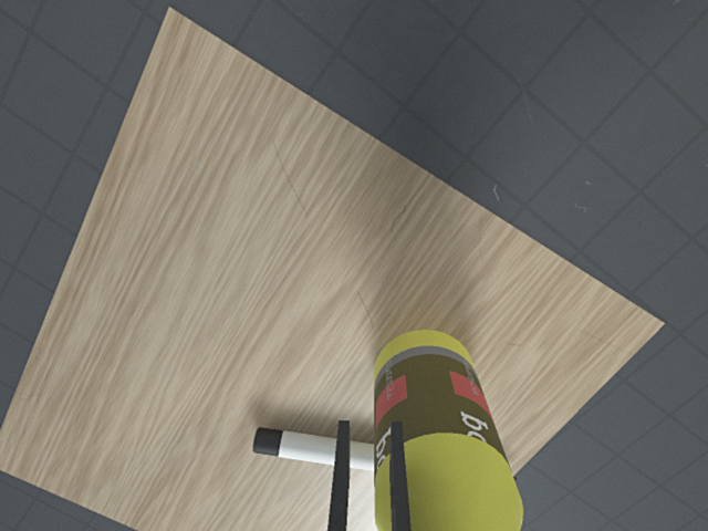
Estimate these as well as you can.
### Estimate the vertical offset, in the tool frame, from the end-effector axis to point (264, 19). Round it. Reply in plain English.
To bring the jaws onto point (264, 19) vertically in the wrist view, the gripper should travel 13 cm up.

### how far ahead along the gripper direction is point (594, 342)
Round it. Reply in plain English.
Ignoring sideways offset, point (594, 342) is ahead of the fingertips along the tool axis by 8 cm.

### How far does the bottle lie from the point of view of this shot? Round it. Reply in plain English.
The bottle lies at roughly 16 cm from the camera.

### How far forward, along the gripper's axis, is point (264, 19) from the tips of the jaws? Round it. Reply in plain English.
The approach depth from the fingertips to point (264, 19) is about 8 cm.

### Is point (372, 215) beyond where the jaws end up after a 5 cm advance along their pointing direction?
yep

